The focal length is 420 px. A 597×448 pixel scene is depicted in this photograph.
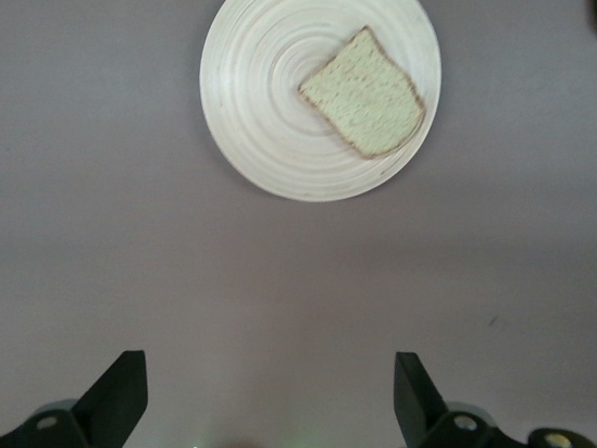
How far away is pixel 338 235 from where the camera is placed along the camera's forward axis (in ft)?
2.01

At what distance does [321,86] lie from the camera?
54.1 centimetres

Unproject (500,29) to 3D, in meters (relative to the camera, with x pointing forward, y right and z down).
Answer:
(0.549, 0.267, -0.256)

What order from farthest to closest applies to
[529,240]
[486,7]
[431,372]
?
[431,372]
[529,240]
[486,7]

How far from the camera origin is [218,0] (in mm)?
546

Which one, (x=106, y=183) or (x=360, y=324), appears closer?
(x=106, y=183)

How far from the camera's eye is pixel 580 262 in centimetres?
61.7

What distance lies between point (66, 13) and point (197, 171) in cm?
26.4

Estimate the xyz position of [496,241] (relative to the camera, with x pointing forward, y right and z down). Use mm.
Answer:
(612, 288, 26)

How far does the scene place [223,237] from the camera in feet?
2.01

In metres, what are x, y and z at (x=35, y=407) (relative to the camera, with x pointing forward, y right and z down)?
(0.676, -0.424, 0.295)

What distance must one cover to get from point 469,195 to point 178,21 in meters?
0.46

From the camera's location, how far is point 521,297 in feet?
2.07

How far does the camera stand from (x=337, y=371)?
65.9 cm

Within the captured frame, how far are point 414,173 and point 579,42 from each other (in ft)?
0.89

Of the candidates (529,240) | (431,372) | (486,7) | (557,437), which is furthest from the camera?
(431,372)

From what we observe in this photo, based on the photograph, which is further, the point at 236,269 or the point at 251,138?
the point at 236,269

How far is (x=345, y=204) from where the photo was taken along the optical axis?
605 mm

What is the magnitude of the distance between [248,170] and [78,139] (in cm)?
24.3

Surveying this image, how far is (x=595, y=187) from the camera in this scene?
0.59 m

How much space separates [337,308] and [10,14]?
60.1cm

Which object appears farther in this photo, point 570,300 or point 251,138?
point 570,300

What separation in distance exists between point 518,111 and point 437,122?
11.0cm
